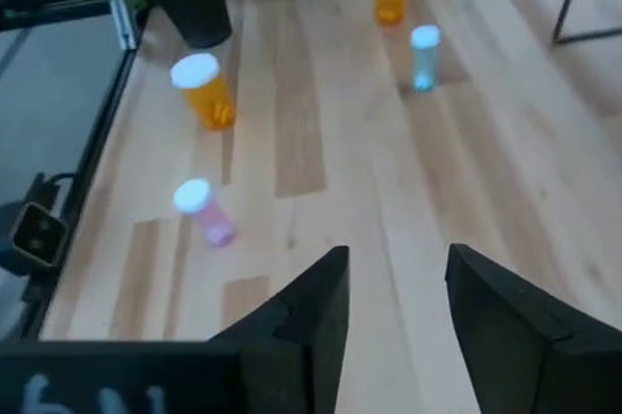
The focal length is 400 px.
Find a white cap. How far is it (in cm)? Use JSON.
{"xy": [193, 70], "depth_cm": 37.4}
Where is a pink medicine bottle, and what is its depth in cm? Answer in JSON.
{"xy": [193, 198], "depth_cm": 28.7}
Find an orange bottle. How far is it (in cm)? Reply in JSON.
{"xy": [388, 19], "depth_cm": 50.1}
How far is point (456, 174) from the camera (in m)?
0.354
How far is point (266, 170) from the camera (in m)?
0.378
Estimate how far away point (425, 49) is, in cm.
38.2
